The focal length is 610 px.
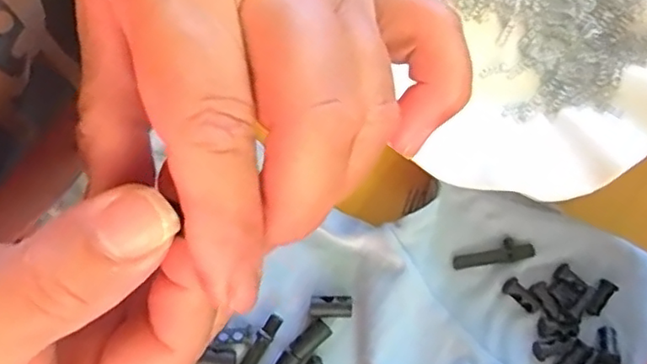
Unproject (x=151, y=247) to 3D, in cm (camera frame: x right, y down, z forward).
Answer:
(-3.8, 1.4, 13.6)

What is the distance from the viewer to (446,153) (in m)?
0.271

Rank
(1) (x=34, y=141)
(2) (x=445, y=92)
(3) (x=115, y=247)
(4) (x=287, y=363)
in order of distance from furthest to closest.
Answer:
(4) (x=287, y=363), (1) (x=34, y=141), (2) (x=445, y=92), (3) (x=115, y=247)

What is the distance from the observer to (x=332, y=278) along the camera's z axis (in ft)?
0.878

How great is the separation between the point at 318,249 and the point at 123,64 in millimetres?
138

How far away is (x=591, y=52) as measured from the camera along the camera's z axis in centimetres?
29.0

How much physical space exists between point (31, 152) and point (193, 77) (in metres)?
0.107

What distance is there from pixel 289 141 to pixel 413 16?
52 millimetres

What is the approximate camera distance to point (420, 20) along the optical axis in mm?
153

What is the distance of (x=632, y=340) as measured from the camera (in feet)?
0.869

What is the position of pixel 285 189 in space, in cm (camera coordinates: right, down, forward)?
(-0.8, 0.2, 13.3)

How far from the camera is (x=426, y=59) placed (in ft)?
0.503

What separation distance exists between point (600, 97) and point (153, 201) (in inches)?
8.92

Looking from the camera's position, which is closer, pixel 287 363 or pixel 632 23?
pixel 287 363

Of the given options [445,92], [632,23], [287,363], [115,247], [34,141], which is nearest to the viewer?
[115,247]

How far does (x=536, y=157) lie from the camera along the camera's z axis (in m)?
0.272

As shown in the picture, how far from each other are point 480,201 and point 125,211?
182mm

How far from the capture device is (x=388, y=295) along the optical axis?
0.260 meters

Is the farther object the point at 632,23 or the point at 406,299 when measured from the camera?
the point at 632,23

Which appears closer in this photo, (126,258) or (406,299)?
(126,258)

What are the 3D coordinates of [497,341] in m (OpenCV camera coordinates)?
(0.075, 0.069, 0.266)

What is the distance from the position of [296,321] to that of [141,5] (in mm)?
167

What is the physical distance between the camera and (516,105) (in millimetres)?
286
